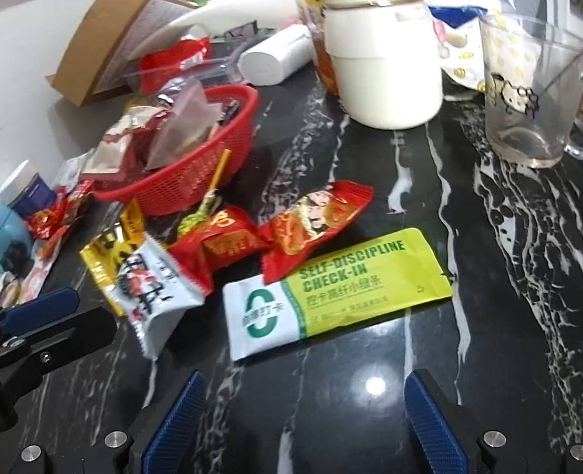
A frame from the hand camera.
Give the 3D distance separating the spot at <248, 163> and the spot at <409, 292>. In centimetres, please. Estimated: 20.4 cm.
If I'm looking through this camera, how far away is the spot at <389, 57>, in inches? Maybe 8.4 in.
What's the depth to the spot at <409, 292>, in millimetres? 160 mm, roughly.
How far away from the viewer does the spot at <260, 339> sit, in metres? Roughly 0.166 m.
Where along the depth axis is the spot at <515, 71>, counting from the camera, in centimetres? The depth is 15.5 cm.
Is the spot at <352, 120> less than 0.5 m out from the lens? Yes.
